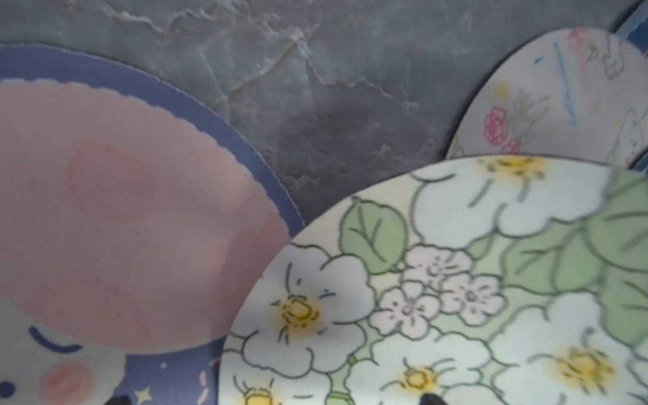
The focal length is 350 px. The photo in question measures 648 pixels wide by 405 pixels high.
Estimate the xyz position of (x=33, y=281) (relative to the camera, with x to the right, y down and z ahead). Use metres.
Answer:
(-0.087, 0.022, 0.090)

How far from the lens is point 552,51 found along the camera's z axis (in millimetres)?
193

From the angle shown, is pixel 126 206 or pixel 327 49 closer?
pixel 126 206

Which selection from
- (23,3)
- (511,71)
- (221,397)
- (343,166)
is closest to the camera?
(23,3)

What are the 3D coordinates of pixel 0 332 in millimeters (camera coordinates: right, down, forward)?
(-97, 36, 87)

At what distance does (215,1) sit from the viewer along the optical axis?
110mm

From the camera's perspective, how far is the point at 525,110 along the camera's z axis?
0.616ft

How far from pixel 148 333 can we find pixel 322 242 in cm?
6.6

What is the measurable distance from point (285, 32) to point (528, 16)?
4.84 inches

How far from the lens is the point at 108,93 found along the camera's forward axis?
95 millimetres

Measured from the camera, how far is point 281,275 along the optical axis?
11.0 centimetres

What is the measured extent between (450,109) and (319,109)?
64 mm

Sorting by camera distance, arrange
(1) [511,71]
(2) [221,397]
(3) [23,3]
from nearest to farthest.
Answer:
1. (3) [23,3]
2. (2) [221,397]
3. (1) [511,71]

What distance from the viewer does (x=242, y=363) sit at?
114 mm

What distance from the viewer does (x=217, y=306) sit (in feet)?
0.392

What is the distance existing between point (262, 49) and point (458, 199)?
0.252 feet

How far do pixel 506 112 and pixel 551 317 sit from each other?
0.097 metres

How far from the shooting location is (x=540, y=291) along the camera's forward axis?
4.51 inches

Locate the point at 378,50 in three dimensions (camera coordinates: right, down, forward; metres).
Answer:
(0.019, -0.055, 0.142)

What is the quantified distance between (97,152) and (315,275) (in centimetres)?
7.6

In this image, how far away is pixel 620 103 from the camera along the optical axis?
224 mm

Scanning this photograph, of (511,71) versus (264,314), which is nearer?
(264,314)

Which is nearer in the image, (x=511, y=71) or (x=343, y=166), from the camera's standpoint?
(x=343, y=166)
